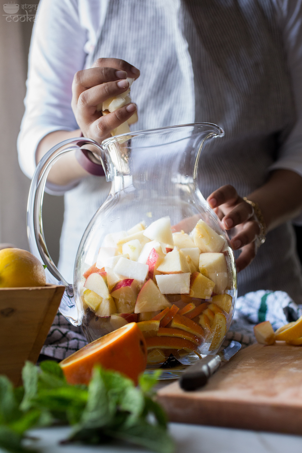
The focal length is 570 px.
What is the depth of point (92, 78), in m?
0.592
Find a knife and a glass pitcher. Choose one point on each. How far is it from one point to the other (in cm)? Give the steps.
Knife: pixel (207, 367), depth ≈ 46.0 cm
Glass pitcher: pixel (147, 246), depth ≈ 51.7 cm
Offset in the image plane ≈ 10.7 cm
Depth offset = 51.7 - 46.0 = 5.7 cm
Straight-line distance = sqrt(offset in the image plane^2 + depth offset^2) = sqrt(10.7^2 + 5.7^2) = 12.1 cm
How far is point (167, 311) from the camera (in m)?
0.501
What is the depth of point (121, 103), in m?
0.582
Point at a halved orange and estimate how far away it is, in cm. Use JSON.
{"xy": [109, 355], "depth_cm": 44.7}
